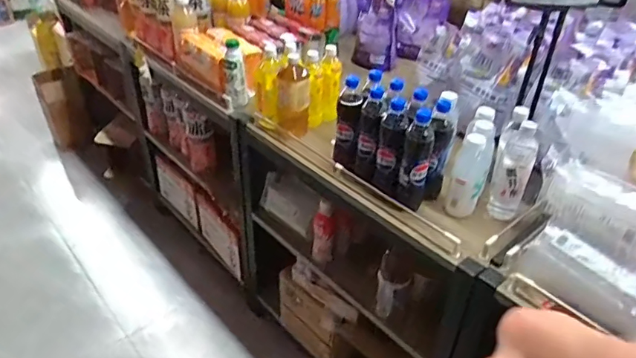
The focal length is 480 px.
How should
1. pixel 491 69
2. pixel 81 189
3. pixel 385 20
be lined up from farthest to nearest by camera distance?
1. pixel 81 189
2. pixel 385 20
3. pixel 491 69

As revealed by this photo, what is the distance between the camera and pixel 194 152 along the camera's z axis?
177.7 centimetres

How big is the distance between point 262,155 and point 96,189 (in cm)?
159.8

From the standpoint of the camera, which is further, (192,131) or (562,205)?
(192,131)

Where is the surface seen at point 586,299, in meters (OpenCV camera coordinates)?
(0.451, 0.203, 0.803)

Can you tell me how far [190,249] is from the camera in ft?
7.060

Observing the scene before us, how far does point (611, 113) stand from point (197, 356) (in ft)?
4.918

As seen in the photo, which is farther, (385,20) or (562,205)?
(385,20)

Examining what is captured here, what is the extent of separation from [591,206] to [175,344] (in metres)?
1.475

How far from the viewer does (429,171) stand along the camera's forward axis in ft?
3.393

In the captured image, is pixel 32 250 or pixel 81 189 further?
pixel 81 189

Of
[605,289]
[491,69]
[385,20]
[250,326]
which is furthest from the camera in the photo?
[250,326]

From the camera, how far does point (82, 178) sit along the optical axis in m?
2.662

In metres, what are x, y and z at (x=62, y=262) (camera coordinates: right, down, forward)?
(-1.118, 0.365, 2.090)

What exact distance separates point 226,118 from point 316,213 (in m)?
0.422

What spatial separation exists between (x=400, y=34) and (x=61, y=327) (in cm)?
161.7

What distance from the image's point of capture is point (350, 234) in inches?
50.17

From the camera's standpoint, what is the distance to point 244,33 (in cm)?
161.3

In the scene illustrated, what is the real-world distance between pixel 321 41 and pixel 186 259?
3.755 feet

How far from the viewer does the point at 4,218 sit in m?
2.229

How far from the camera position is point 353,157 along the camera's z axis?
1134 mm

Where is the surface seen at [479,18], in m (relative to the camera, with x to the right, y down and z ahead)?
(0.482, -0.480, 1.428)

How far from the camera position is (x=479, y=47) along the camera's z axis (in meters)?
1.228
